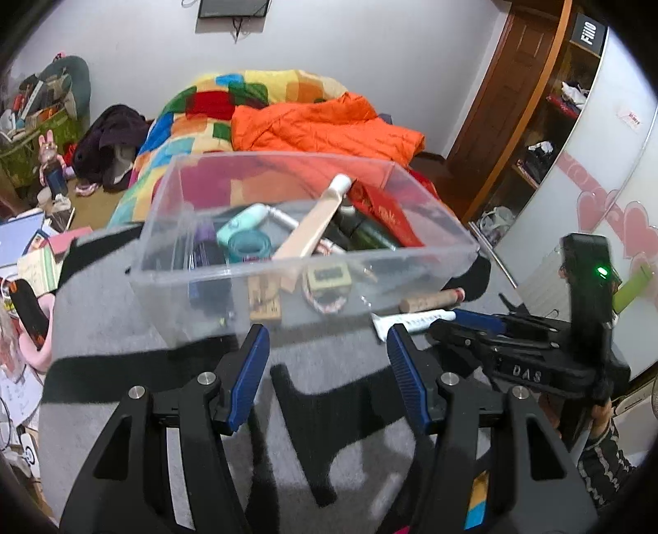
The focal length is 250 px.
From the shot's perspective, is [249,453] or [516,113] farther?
[516,113]

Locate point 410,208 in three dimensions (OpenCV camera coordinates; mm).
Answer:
(93, -65, 274)

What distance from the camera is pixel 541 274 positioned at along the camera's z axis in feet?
2.14

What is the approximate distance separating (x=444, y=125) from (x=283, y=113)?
2.13 metres

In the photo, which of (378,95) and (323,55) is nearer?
(323,55)

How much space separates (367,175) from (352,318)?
17.8 centimetres

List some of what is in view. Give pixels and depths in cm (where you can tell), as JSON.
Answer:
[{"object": "grey blanket", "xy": [123, 328], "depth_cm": 14.1}, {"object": "clear bin", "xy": [304, 263]}]

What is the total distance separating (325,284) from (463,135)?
252.0 cm

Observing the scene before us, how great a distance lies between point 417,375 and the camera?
0.259ft

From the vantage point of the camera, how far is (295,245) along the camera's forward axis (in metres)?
0.22

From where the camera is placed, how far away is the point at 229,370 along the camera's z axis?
8.1cm

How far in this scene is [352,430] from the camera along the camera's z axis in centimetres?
13.9

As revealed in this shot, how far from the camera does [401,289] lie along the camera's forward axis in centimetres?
20.1

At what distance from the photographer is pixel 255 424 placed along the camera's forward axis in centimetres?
13.0

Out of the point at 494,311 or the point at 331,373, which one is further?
the point at 494,311

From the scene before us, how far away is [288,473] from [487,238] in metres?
1.67

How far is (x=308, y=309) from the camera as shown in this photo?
177 mm

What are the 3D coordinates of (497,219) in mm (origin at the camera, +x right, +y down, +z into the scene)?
(1063, -292, 1324)
